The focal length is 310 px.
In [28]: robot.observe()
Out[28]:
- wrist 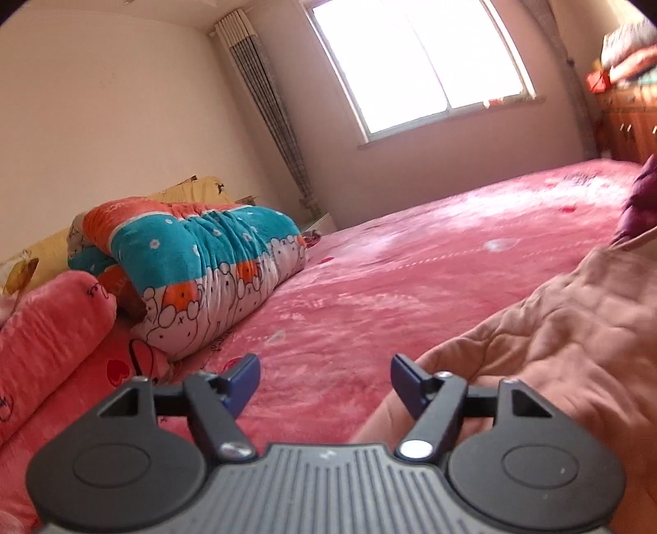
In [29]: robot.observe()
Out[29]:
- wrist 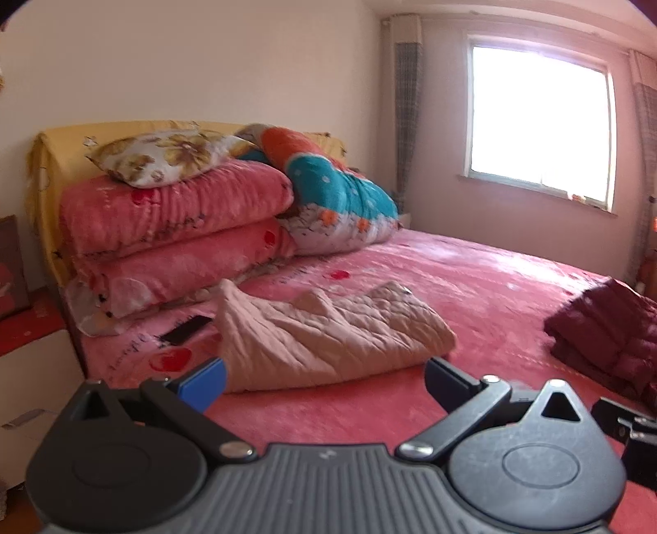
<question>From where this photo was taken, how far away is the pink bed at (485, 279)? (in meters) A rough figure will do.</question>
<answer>Approx. 0.9 meters.</answer>
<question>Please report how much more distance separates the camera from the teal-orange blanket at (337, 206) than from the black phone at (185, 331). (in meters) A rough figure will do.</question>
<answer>Approx. 0.4 meters.</answer>
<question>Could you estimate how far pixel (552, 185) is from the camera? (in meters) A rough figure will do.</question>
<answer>Approx. 1.9 meters.</answer>
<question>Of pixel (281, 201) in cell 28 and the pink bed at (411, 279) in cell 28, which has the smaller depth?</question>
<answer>The pink bed at (411, 279) in cell 28.</answer>
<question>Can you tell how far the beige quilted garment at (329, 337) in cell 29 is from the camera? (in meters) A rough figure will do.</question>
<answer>Approx. 0.5 meters.</answer>
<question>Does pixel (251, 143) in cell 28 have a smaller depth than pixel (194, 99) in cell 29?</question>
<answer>No.</answer>
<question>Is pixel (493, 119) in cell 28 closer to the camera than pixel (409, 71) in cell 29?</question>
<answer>Yes.</answer>
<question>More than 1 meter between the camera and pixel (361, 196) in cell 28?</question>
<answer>Yes.</answer>
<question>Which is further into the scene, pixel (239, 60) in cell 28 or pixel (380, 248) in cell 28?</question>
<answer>Pixel (239, 60) in cell 28.</answer>
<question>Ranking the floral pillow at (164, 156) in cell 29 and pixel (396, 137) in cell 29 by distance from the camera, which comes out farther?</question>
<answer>Pixel (396, 137) in cell 29.</answer>
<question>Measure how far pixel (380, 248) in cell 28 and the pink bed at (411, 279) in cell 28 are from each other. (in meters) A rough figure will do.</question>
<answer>Approx. 0.3 meters.</answer>
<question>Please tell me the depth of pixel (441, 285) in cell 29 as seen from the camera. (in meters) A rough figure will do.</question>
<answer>Approx. 0.9 meters.</answer>
